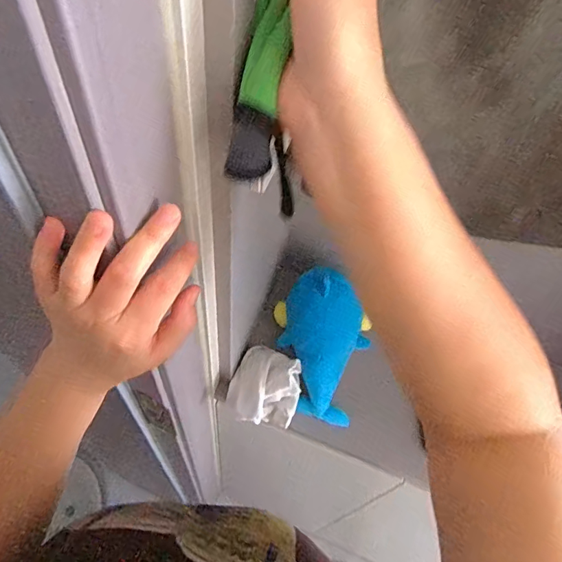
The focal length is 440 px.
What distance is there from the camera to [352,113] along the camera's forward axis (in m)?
0.206

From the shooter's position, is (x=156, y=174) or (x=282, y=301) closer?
(x=156, y=174)

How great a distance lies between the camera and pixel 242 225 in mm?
575

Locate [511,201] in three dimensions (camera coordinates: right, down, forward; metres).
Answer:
(0.224, -0.078, 0.441)

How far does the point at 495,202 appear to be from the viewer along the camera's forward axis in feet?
1.467

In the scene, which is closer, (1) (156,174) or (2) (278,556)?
(1) (156,174)

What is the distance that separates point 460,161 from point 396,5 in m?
0.164

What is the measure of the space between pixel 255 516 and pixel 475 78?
385 mm

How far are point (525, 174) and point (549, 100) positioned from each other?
0.227ft

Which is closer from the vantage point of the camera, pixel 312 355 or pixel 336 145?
pixel 336 145

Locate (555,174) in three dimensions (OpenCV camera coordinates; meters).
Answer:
(0.247, -0.097, 0.409)

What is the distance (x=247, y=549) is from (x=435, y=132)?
1.222 ft

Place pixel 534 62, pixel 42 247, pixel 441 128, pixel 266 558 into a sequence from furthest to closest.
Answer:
pixel 441 128, pixel 534 62, pixel 266 558, pixel 42 247

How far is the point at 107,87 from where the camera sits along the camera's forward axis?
0.589 ft

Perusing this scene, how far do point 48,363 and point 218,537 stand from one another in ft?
0.561

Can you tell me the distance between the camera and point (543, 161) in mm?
407

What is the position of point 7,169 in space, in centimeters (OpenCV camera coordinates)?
(-13.9, -5.7, 21.2)

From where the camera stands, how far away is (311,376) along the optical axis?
624 millimetres

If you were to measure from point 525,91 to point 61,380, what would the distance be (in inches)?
17.16

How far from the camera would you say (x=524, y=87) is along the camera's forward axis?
36.9cm

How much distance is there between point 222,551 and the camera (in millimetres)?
291

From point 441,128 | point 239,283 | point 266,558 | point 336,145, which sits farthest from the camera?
point 239,283

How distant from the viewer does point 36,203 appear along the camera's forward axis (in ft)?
0.780
